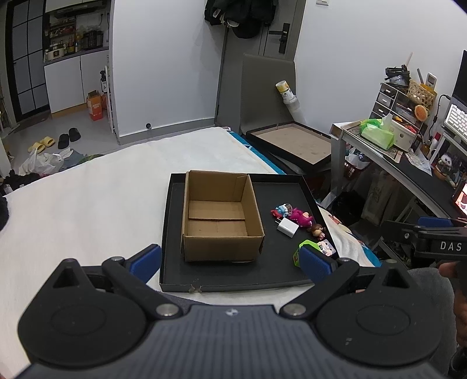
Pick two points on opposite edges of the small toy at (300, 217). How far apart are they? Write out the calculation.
True size ≈ 6.7 cm
Edge pixels: (291, 211), (312, 224)
Size in pixels = √((312 − 291)² + (224 − 211)²) = 25 px
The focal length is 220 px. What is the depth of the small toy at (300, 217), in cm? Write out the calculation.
Distance from the camera = focal length × true size / size in pixels = 220 × 6.7 / 25 = 59.0 cm
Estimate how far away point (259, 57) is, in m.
0.95
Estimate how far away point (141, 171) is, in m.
0.68
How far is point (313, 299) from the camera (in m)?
0.06
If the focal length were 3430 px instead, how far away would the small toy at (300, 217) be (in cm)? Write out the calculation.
Distance from the camera = focal length × true size / size in pixels = 3430 × 6.7 / 25 = 919.2 cm
